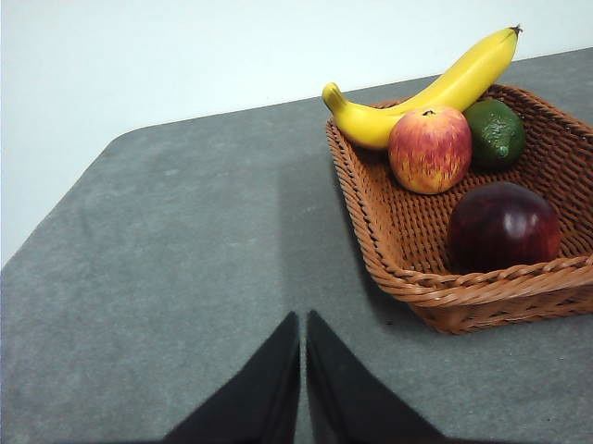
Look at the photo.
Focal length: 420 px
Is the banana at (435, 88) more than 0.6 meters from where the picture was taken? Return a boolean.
False
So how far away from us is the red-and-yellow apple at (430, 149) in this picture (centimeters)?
~34.0 centimeters.
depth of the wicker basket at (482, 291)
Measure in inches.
~8.0 inches.
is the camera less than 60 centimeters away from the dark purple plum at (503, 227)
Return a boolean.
True
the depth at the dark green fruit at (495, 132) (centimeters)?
~36.0 centimeters.
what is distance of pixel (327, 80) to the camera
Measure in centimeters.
~71.1 centimeters.
